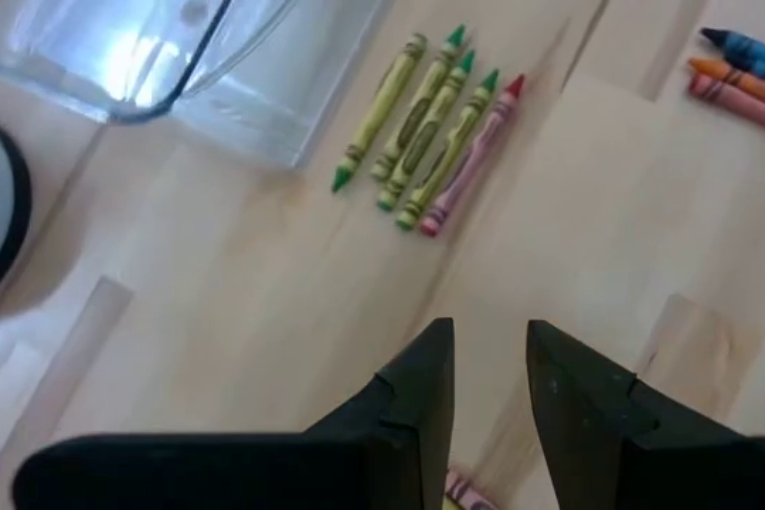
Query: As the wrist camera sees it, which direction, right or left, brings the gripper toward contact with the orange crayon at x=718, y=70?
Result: Right
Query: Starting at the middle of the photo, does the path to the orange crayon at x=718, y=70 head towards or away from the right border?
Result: Towards
